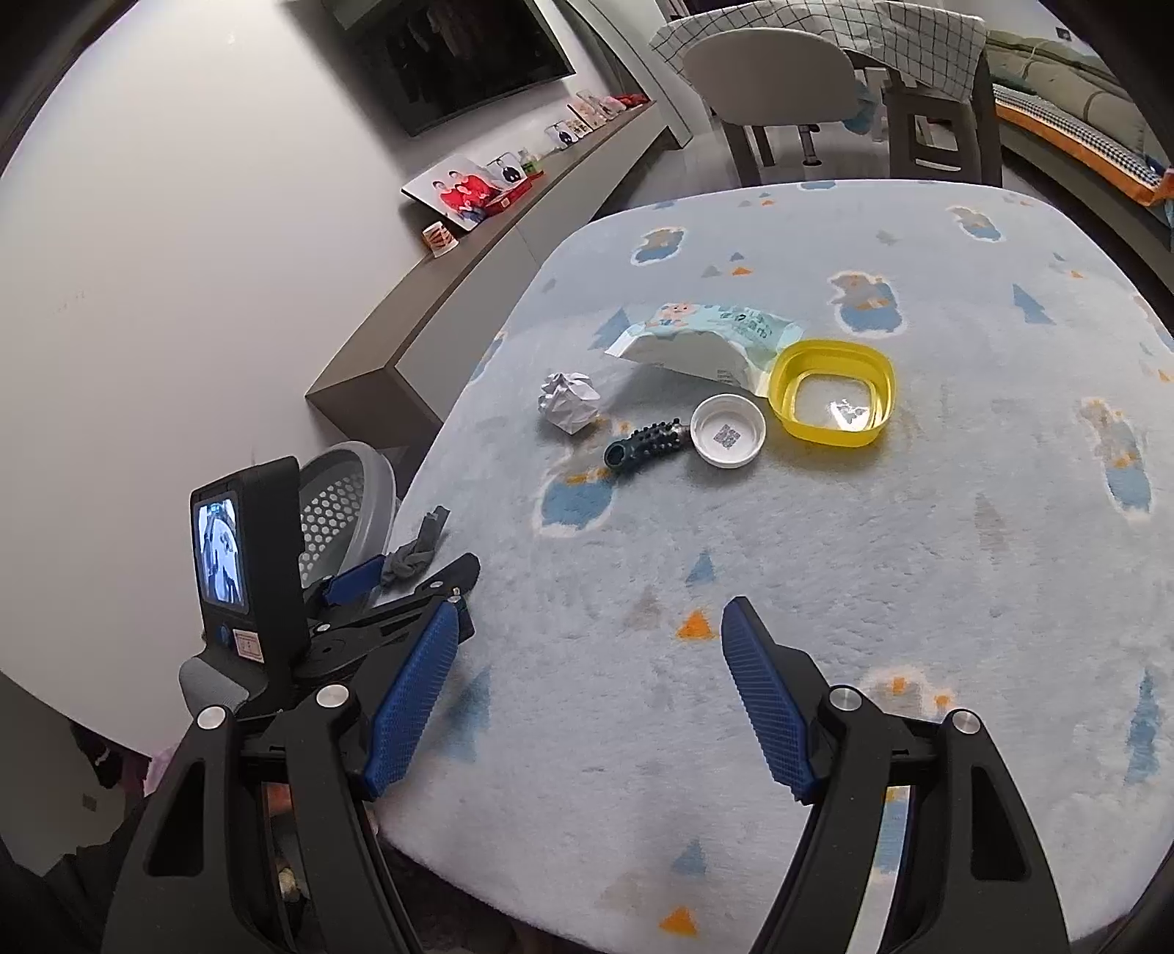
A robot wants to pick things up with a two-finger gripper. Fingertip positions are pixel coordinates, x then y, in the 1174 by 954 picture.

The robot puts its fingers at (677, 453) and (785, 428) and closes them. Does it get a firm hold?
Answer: No

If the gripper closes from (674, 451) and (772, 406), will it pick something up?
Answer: No

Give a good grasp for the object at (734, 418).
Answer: [[705, 395], [739, 503]]

